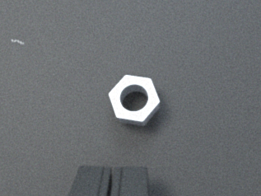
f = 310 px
Taking depth into account, the nut near <131, 87> and pixel <161, 38> are 3 cm apart.
Taking depth into account, pixel <102, 118> and pixel <4, 161> are 4 cm apart.
Taking depth into account, pixel <212, 97> and pixel <197, 8> are 4 cm apart.
Taking depth into account, pixel <245, 19> and pixel <80, 91> are 7 cm apart.
The distance between the lens and the nut near <131, 87> is 12 cm.
The distance between the lens and pixel <4, 161> is 12 cm.
The estimated depth of pixel <212, 97> from the camera is 12 cm.
The range from the camera to pixel <197, 8> is 13 cm.
